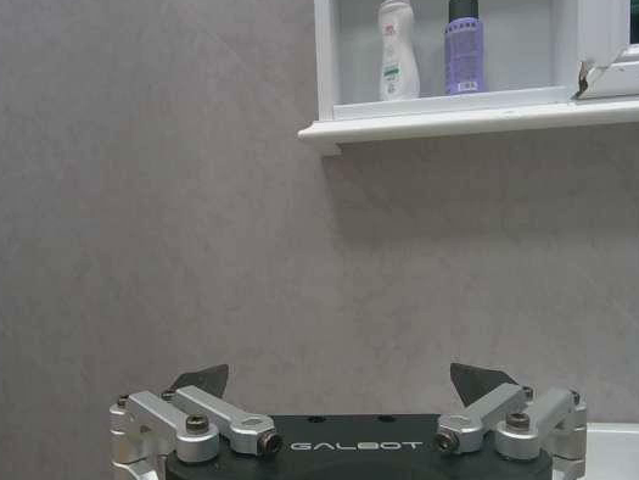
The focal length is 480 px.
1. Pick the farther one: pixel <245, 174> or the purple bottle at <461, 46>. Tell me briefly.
Pixel <245, 174> lies farther out.
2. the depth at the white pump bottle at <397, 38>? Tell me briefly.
Maybe 57.1 cm.
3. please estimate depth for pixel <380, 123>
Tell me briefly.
Its depth is about 53.5 cm.
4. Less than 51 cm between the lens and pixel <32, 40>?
no
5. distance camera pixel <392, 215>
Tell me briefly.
65.9 cm.
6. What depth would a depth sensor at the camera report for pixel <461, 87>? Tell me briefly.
Depth: 56.4 cm.
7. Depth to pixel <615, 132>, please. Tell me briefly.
That's 60.1 cm.
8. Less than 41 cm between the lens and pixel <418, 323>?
no
